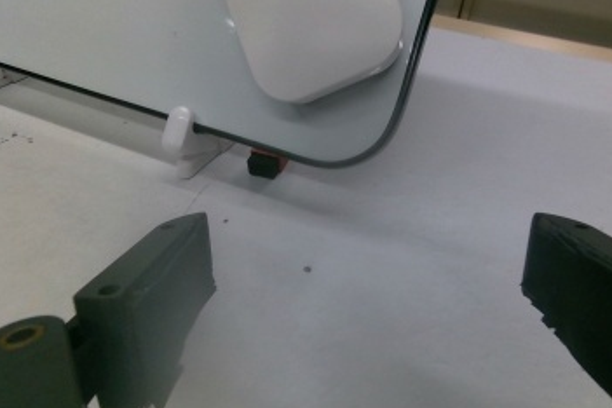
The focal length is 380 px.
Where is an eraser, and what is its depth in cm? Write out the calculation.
Position in the image: (314, 40)
Edges: (243, 49), (400, 49)
Size in the image = 400 − 243 = 157 px
Actual size ≈ 6.9 cm
Distance = focal length × actual size / size in the image = 380 × 6.9 / 157 = 16.7 cm
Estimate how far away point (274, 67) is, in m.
0.165
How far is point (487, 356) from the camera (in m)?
0.136
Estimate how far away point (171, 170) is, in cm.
19.7
